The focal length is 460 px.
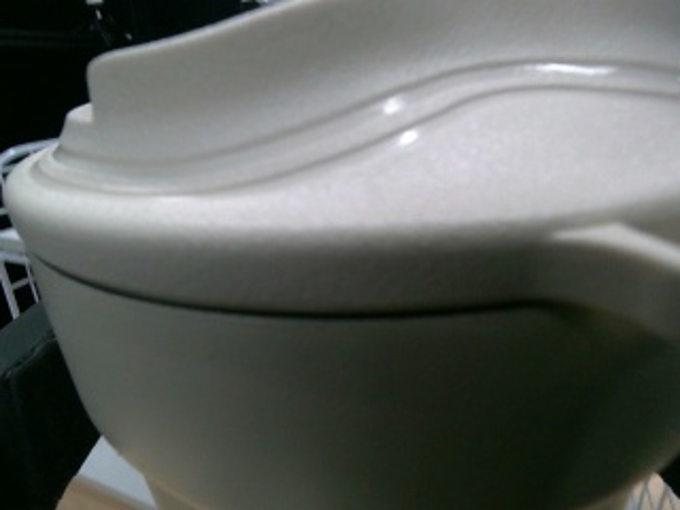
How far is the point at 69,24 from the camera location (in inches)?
45.80

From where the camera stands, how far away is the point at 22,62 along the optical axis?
104.4cm

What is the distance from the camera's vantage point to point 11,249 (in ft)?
0.924

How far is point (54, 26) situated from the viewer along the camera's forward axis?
1.119 m

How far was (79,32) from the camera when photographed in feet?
3.911
